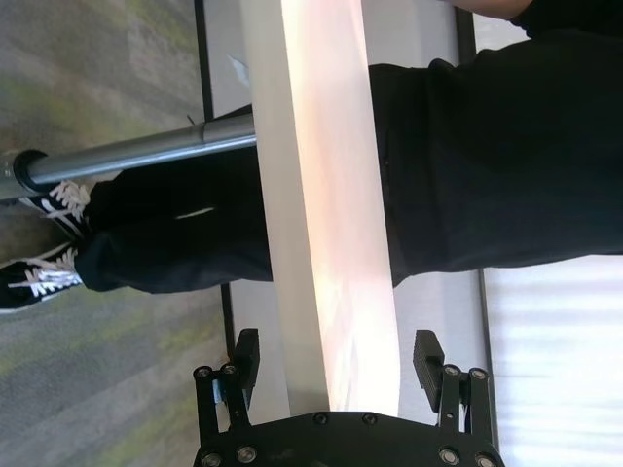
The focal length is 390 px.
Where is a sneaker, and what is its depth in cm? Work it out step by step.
Location: (31, 281)
Opposite edges: (30, 258), (44, 300)
Apparent size = sqrt((44 - 30)^2 + (300 - 258)^2) = 44 px
Physical size: about 9.4 cm
Distance from the camera = focal length * physical size / apparent size = 390 * 9.4 / 44 = 83.3 cm
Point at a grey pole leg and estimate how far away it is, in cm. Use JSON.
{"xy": [29, 172], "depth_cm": 40.7}
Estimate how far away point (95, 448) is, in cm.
95.2
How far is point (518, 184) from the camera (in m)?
0.493
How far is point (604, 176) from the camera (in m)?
0.457
